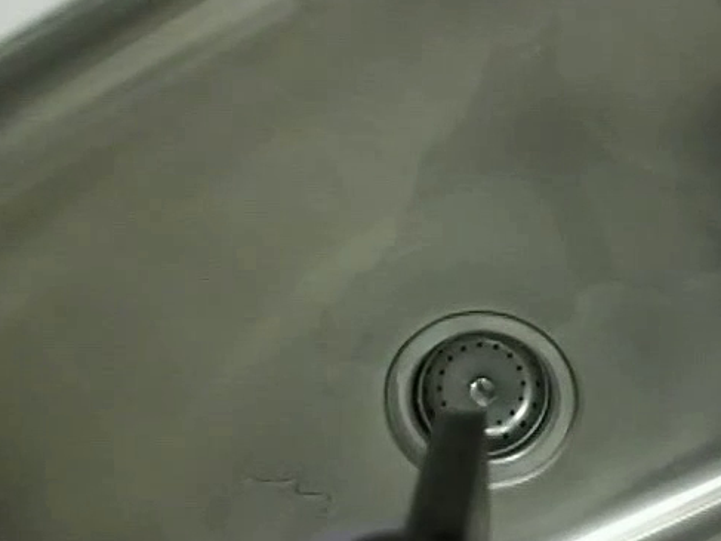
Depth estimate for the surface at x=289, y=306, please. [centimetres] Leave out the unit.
64.5
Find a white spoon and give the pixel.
no white spoon visible
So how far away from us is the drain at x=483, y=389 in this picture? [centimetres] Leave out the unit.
65.0
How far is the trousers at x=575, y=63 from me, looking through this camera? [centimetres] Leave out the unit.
no trousers visible
